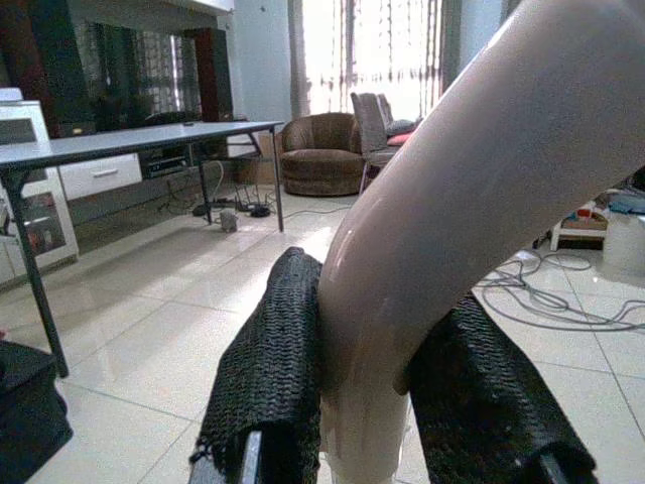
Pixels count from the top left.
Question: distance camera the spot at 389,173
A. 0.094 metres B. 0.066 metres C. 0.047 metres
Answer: B

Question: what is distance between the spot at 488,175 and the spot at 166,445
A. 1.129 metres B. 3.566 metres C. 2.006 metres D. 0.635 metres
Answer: A

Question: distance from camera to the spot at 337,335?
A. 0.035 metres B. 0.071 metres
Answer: B

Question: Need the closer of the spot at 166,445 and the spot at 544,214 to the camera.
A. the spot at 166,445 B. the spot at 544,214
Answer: B

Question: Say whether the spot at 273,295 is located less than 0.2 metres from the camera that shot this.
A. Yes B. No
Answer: A

